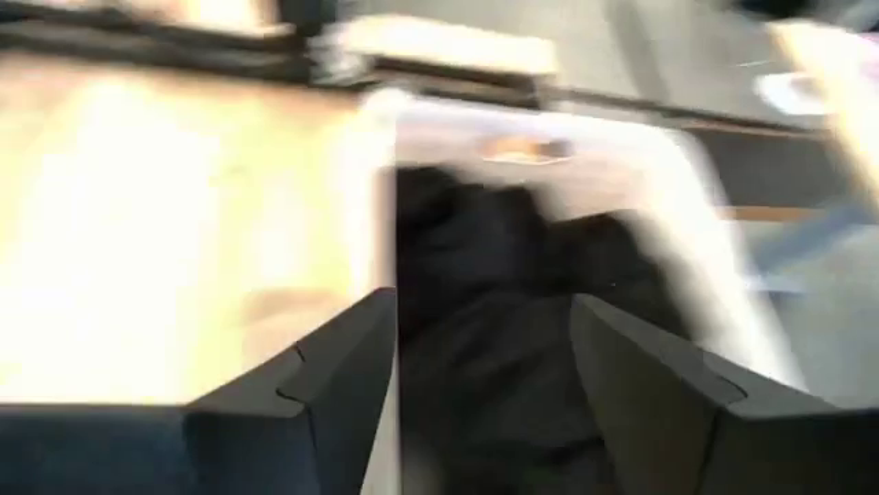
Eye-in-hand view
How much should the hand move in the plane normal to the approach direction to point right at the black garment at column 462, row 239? 0.010 m to the right / 0.083 m down
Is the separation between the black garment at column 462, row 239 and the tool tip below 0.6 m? Yes
